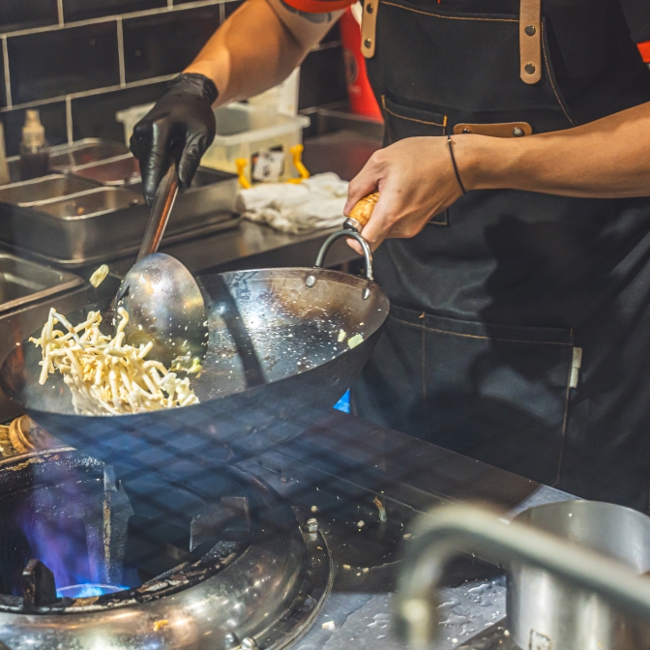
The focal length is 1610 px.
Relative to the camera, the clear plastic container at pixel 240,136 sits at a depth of 2.50 meters.
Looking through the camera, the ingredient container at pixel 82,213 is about 2.22 meters away.
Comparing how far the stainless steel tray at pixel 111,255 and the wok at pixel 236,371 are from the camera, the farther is the stainless steel tray.
